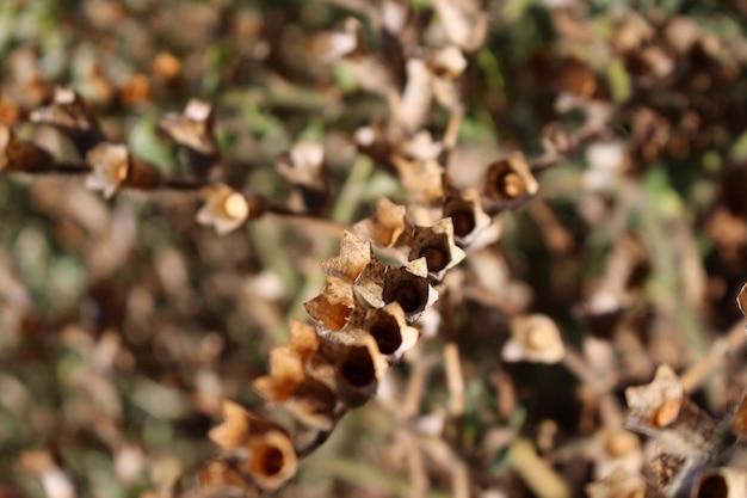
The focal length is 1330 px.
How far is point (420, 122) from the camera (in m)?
0.352
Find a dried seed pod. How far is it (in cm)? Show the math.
Pixel: (671, 417)
Edge pixels: (640, 386), (707, 457)
Size in pixels = sqrt((707 - 640)**2 + (457 - 386)**2) = 98 px
True size ~ 2.0 cm
Distance from the camera = focal length * true size / size in pixels = 1330 * 2.0 / 98 = 27.1 cm
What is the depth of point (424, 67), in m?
0.338
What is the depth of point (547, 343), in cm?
33.7
